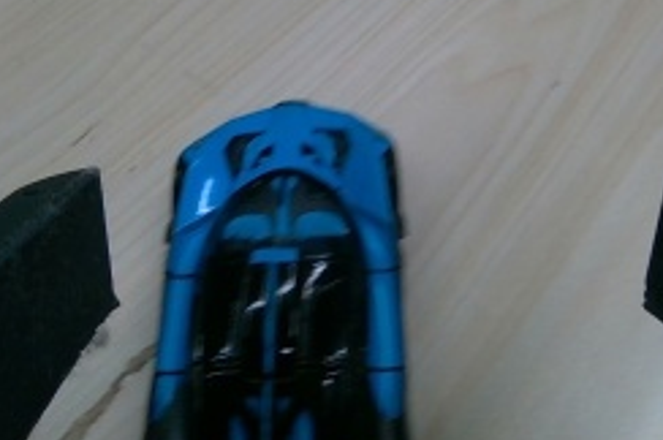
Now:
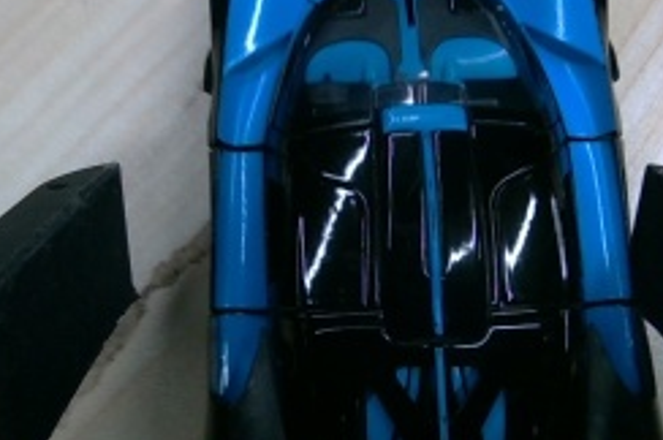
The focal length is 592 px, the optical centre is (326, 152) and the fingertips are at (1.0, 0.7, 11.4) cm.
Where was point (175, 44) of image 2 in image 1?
[157, 217]
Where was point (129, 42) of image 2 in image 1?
[130, 215]
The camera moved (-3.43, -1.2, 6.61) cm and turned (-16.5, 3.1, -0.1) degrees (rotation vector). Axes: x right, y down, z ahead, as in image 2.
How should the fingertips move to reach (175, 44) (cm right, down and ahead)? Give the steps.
Same point in image 1: (157, 217)
Lens distortion: small
Without the rotation = (157, 217) rotated by (16.5, -3.1, 0.1) degrees = (120, 44)
Parallax in x = 120 - 175 = -55 px
Pixels from centre = 120 - 326 = -206 px
Depth = (focal length * move right - pixels from centre * move ahead) / parallax = (592 * (-3.43) - (-206) * 6.61) / (-55) = (-2030.56 - (-1361.66)) / (-55) = -668.9 / (-55) = 12.2 cm
Right of the camera = (x - centre x) * depth / focal length = (175 - 326) * 12.2 / 592 = -3.1 cm
Down from the camera = (y - centre y) * depth / focal length = (44 - 152) * 12.2 / 592 = -2.2 cm
Offset = (right, down, depth) - fingertips = (-3.1, -2.2, 12.2) - (1.0, 0.7, 11.4) = (-4.1, -2.9, 0.8) cm
Is that point where the fingertips would close? no
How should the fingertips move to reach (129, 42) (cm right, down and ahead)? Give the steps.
Same point in image 1: (130, 215)
Lens distortion: small
Without the rotation = (130, 215) rotated by (16.5, -3.1, 0.1) degrees = (91, 42)
Parallax in x = 91 - 129 = -38 px
Pixels from centre = 91 - 326 = -235 px
Depth = (focal length * move right - pixels from centre * move ahead) / parallax = (592 * (-3.43) - (-235) * 6.61) / (-38) = (-2030.56 - (-1553.35)) / (-38) = -477.21 / (-38) = 12.6 cm
Right of the camera = (x - centre x) * depth / focal length = (129 - 326) * 12.6 / 592 = -4.2 cm
Down from the camera = (y - centre y) * depth / focal length = (42 - 152) * 12.6 / 592 = -2.3 cm
Offset = (right, down, depth) - fingertips = (-4.2, -2.3, 12.6) - (1.0, 0.7, 11.4) = (-5.2, -3.0, 1.2) cm
Is that point where the fingertips would close? no
